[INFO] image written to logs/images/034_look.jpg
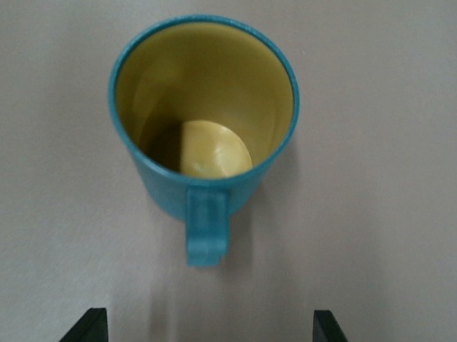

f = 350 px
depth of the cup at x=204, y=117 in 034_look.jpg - 236 millimetres
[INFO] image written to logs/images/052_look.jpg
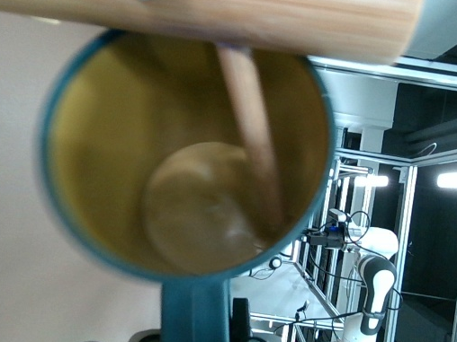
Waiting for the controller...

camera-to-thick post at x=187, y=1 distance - 87 millimetres
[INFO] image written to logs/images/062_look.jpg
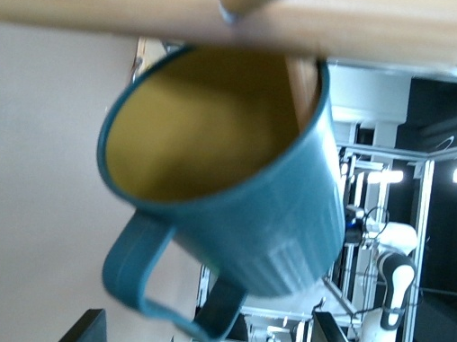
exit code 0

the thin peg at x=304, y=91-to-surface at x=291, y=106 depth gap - 30 millimetres
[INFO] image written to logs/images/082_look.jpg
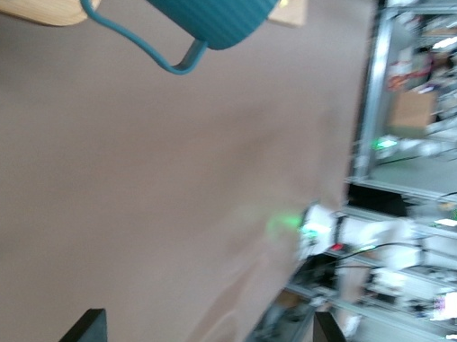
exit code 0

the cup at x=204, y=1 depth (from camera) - 198 millimetres
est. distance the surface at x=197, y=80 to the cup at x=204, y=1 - 421 millimetres
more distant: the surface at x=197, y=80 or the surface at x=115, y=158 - The surface at x=197, y=80
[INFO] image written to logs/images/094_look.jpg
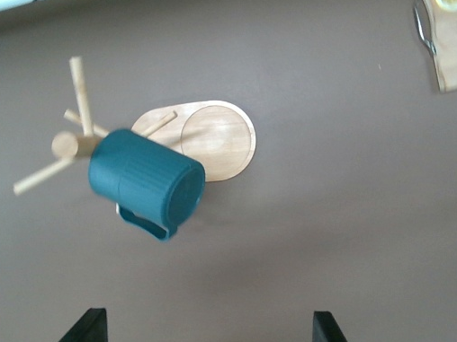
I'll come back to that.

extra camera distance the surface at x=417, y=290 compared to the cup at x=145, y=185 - 253 millimetres
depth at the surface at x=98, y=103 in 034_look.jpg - 242 millimetres
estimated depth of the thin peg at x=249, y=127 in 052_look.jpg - 106 millimetres
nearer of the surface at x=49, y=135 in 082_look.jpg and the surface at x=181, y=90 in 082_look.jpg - The surface at x=49, y=135 in 082_look.jpg
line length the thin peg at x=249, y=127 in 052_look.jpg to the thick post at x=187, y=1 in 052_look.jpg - 38 millimetres
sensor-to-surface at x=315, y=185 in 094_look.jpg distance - 596 millimetres
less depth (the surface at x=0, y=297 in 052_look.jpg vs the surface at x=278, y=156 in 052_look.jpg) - The surface at x=278, y=156 in 052_look.jpg
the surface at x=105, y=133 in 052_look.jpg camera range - 122 millimetres
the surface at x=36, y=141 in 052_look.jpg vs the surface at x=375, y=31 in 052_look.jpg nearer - The surface at x=375, y=31 in 052_look.jpg
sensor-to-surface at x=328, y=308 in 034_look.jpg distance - 209 millimetres
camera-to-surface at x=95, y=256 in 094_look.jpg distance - 618 millimetres
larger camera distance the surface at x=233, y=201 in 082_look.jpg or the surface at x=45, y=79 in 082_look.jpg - The surface at x=233, y=201 in 082_look.jpg
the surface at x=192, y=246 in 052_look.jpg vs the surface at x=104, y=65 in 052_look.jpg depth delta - 30 millimetres
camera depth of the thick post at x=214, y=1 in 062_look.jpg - 94 millimetres
